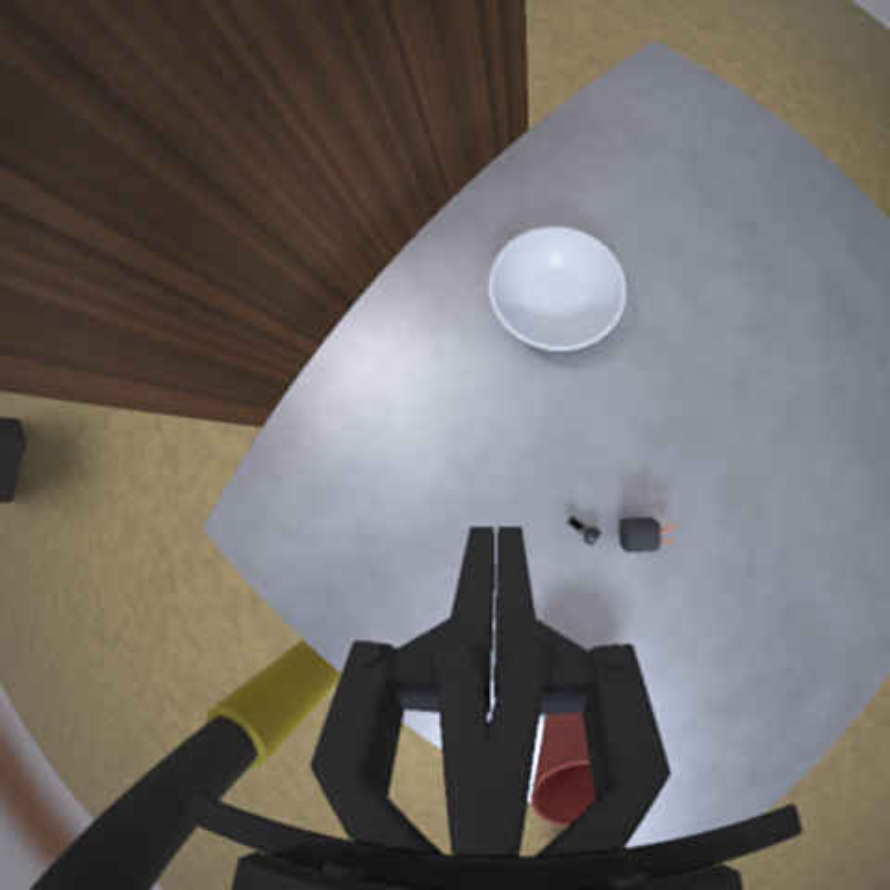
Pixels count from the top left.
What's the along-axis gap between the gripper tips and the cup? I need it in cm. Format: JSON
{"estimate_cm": 2.0}
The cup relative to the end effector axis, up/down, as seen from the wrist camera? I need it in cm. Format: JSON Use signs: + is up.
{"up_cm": -32.3}
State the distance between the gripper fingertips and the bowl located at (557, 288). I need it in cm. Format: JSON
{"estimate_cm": 29.8}
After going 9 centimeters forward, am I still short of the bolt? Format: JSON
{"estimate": true}
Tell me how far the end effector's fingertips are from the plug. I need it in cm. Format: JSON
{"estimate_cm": 23.3}
